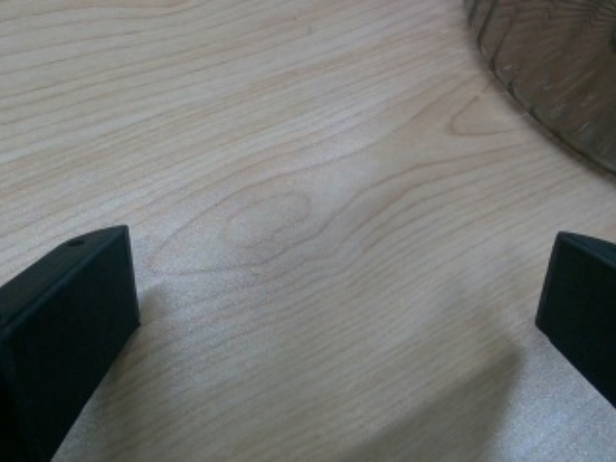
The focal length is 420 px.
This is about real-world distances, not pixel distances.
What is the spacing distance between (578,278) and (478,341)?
0.029m

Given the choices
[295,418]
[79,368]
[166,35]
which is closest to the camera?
[79,368]

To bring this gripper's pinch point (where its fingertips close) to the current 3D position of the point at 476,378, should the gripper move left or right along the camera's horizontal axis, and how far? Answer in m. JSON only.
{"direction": "right", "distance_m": 0.031}

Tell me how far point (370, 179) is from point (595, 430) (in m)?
0.079

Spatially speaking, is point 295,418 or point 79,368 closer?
point 79,368

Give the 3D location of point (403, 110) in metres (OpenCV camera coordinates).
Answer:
(0.030, -0.038, 0.134)

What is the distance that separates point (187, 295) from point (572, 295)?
0.267ft

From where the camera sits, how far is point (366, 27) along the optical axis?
15.2 centimetres

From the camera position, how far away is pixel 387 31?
0.500 feet

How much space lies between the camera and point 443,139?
0.425ft

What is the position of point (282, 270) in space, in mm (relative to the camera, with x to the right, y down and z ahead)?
(-6, 10, 104)

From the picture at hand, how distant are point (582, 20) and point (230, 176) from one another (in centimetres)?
10.2

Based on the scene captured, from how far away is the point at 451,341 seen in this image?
3.90 inches

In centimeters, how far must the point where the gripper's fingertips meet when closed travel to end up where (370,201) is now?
1.9

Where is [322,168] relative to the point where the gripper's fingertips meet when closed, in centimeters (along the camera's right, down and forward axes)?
(-0.3, -2.5, 0.6)

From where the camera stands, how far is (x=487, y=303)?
0.105 metres

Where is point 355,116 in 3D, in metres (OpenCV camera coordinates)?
(0.015, -0.036, 0.131)

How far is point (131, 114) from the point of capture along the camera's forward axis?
123 mm

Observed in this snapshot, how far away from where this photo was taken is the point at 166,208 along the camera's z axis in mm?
109

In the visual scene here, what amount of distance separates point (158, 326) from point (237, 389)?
23 millimetres

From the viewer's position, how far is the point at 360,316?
0.100m

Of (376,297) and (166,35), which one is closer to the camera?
(376,297)

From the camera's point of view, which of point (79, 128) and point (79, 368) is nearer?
point (79, 368)

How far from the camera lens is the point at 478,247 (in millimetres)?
112

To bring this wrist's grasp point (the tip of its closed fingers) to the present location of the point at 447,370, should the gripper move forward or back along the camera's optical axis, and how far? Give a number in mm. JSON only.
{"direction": "back", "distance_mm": 18}

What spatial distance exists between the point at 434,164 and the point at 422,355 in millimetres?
57

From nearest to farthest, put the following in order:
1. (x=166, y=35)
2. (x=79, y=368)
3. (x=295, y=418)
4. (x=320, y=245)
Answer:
(x=79, y=368)
(x=295, y=418)
(x=320, y=245)
(x=166, y=35)
